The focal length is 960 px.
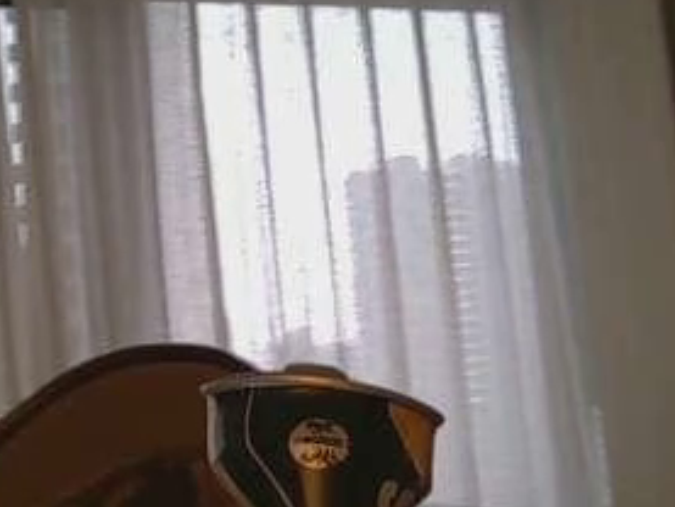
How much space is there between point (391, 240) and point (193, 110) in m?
0.638

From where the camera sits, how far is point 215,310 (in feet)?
8.072

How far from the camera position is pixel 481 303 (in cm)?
271.6

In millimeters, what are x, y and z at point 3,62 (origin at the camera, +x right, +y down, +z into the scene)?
(-846, -483, 2421)

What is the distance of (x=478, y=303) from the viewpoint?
2712mm

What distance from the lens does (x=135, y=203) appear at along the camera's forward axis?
2.451 meters

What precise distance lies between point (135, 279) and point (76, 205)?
0.236 meters

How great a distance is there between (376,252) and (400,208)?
150mm

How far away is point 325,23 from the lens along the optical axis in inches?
108.46

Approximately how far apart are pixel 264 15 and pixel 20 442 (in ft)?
4.736

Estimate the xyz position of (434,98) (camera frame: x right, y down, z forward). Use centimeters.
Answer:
(27.4, -43.5, 281.6)

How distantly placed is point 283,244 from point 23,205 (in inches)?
26.73

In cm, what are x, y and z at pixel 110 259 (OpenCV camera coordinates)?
(-57.4, 1.6, 239.6)

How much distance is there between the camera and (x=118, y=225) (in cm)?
242.3

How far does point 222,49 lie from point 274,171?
359 mm

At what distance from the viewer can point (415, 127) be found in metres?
2.772

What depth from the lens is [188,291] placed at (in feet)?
8.041

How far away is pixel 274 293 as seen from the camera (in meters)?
2.521
